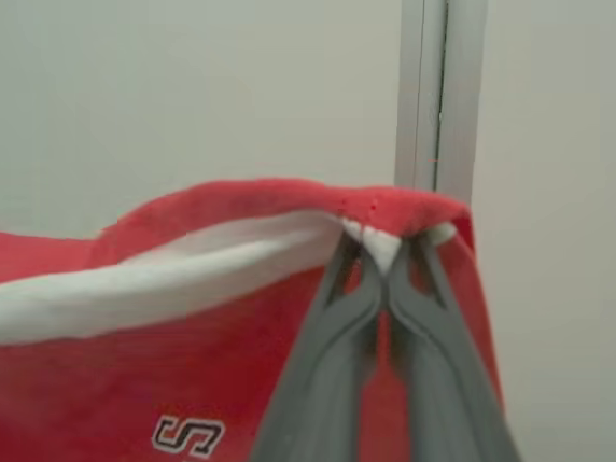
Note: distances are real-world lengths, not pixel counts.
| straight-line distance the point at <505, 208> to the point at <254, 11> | 30.8 cm |
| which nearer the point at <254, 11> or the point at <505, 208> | the point at <505, 208> |
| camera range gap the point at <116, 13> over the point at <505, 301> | 11.5 cm |
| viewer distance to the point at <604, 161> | 40.6 cm |
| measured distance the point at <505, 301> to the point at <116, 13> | 49.3 cm |
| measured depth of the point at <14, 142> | 65.9 cm |
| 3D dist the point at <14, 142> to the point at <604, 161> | 64.0 cm |
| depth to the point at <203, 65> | 54.9 cm |
